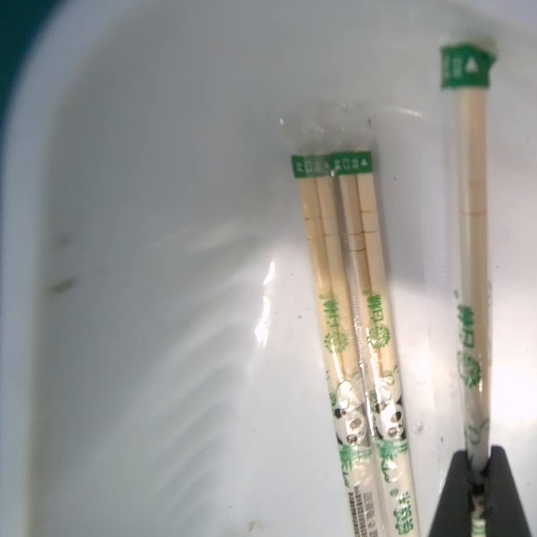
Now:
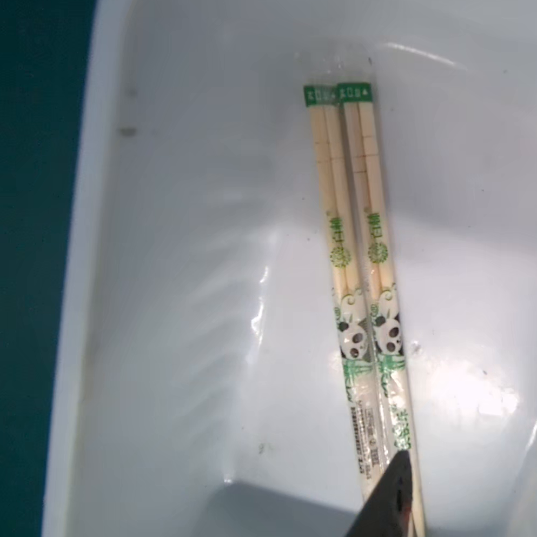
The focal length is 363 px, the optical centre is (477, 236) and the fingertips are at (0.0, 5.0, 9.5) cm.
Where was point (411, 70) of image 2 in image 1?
[418, 134]
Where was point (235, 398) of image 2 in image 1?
[221, 479]
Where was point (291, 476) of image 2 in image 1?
out of view
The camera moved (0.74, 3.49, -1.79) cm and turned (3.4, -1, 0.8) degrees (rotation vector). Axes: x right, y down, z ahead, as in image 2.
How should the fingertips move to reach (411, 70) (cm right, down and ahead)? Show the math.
Same point in image 1: (418, 134)
Lens distortion: small
Corrected for the turn = (418, 134) rotated by (-3.4, 1, -0.8) degrees = (424, 158)
Shift in y = 158 − 70 = 88 px
Pixels from centre = 158 − 236 = -78 px
Depth = (focal length × move down − pixels from centre × move ahead) / shift = (363 × 3.49 − (-78) × (-1.79)) / 88 = (1266.87 − 139.62) / 88 = 1127.25 / 88 = 12.8 cm
Right of the camera ≈ -2.3 cm
Down from the camera ≈ -5.5 cm
From the fingertips = (right, down, depth) − fingertips = (-2.3, -5.5, 12.8) − (0.0, 5.0, 9.5) = (-2.3, -10.5, 3.3) cm
If I closed now, would that point be between the fingertips? no
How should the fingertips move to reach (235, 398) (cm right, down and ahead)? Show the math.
Same point in image 1: (221, 479)
Lens distortion: small
Corrected for the turn = (221, 479) rotated by (-3.4, 1, -0.8) degrees = (223, 512)
Shift in y = 512 − 398 = 114 px
Pixels from centre = 512 − 236 = 276 px
Depth = (focal length × move down − pixels from centre × move ahead) / shift = (363 × 3.49 − 276 × (-1.79)) / 114 = (1266.87 − (-494.04)) / 114 = 1760.91 / 114 = 15.4 cm
Right of the camera ≈ -10.3 cm
Down from the camera ≈ 6.4 cm
From the fingertips = (right, down, depth) − fingertips = (-10.3, 6.4, 15.4) − (0.0, 5.0, 9.5) = (-10.3, 1.4, 5.9) cm
If I closed now, would that point be between the fingertips? no
